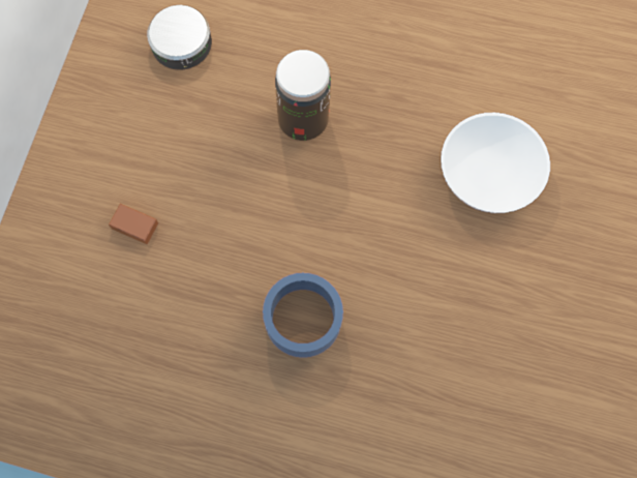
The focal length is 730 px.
> More than 68 inches between the camera and the can at (179, 37)? Answer yes or no.
no
> Tell me how far into the scene point (270, 51) sits, measured from the camera. In inches, please. Answer in a sentence.
The distance between the camera and point (270, 51) comes out to 40.2 inches.
> Is the block at (133, 223) more than 25 inches from where the picture was taken? Answer yes or no.
yes
> I want to know how far the bowl at (495, 162) is from the can at (179, 37). In inches, please. Use a full sentence.
A straight line from the bowl at (495, 162) to the can at (179, 37) would be 17.8 inches long.
> Camera-to-jar at (303, 94) range? In inches, please. Tell me briefly.
The jar at (303, 94) sits 34.0 inches from the camera.
> how far away is the bowl at (495, 162) from the camera in this shot
In inches, please. Use a full sentence.
The bowl at (495, 162) lies at roughly 38.3 inches from the camera.
> If I'm looking through this camera, how far away is point (279, 89)? In inches, please. Tell me briefly.
In camera coordinates, point (279, 89) has a depth of 34.8 inches.
> Guess how far point (430, 78) is from the lens. In inches, please. Use a full sentence.
As far as I can tell, point (430, 78) is 39.8 inches from the camera.
